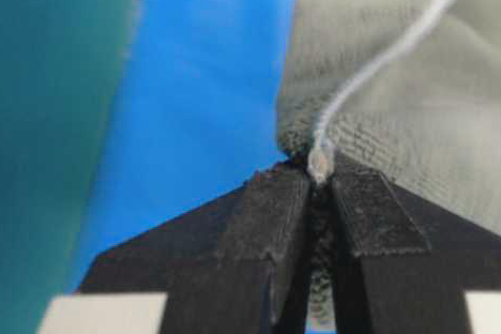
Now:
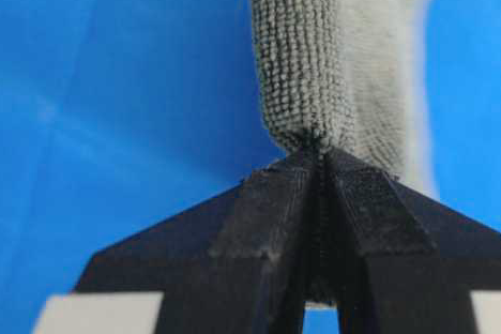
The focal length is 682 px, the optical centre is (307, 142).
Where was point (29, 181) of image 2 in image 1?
out of view
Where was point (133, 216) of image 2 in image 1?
out of view
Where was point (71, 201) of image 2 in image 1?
out of view
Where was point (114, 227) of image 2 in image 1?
out of view
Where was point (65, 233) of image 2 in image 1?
out of view
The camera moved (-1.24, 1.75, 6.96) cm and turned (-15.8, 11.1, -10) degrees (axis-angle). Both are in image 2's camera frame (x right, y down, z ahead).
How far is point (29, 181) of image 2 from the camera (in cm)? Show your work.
Same point in image 1: out of view, so can't triangulate
Depth by eye ≈ 37.9 cm
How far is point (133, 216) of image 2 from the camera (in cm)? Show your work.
Same point in image 1: out of view, so can't triangulate
Depth by eye ≈ 38.2 cm
